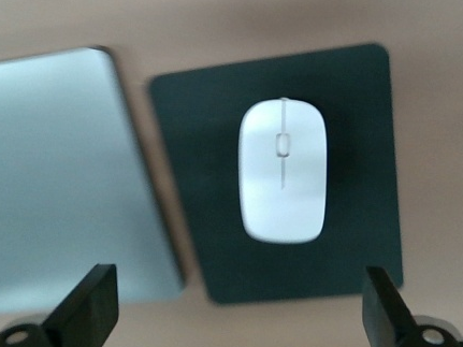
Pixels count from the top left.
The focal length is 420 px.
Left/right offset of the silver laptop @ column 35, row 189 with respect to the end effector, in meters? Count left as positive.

0.163

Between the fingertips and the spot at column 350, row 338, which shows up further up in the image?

the fingertips

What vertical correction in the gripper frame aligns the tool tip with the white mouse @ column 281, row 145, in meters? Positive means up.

0.034

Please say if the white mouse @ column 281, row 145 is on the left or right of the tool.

right

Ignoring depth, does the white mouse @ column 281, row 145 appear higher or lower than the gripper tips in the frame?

higher

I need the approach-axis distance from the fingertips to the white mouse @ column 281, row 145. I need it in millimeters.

117

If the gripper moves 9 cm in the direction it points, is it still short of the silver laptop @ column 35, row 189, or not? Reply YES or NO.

YES

